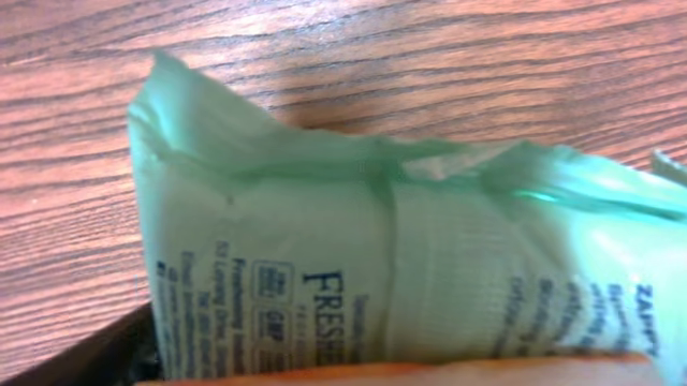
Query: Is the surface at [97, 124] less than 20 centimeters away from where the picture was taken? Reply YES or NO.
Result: YES
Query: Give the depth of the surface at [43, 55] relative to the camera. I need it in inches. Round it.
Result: 5
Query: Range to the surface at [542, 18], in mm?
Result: 136
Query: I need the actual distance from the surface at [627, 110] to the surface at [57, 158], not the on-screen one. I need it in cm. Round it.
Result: 23
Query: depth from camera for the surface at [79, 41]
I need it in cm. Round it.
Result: 12
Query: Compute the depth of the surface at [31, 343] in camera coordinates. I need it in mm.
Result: 152
